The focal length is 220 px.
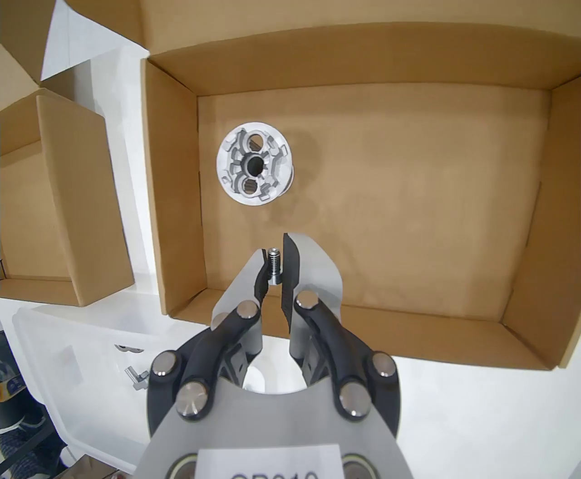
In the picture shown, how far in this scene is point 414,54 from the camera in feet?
0.44

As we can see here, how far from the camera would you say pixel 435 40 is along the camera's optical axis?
0.12 metres

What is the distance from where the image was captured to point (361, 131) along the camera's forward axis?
19.4cm

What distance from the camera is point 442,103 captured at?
17.4 cm

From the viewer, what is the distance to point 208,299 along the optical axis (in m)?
0.23

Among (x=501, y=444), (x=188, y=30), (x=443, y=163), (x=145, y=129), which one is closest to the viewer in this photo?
(x=188, y=30)

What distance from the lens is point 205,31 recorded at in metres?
0.14

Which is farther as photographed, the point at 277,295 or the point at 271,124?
the point at 277,295

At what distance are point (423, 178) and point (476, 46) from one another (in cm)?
9.7

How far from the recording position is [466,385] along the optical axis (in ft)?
0.72

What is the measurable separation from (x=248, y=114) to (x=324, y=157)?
0.289 ft

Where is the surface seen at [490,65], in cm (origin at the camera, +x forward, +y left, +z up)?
(13.6, -14.4, 12.1)

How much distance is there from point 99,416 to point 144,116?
1.309ft

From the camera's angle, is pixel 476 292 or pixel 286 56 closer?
pixel 286 56

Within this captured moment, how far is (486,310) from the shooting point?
0.20 meters

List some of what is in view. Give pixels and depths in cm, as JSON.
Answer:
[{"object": "flanged metal hub", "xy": [255, 163], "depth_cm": 16.6}, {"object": "small threaded bolt", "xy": [274, 266], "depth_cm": 11.6}]

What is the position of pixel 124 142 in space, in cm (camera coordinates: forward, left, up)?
(25.4, 19.5, 11.4)

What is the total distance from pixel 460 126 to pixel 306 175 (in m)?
0.14
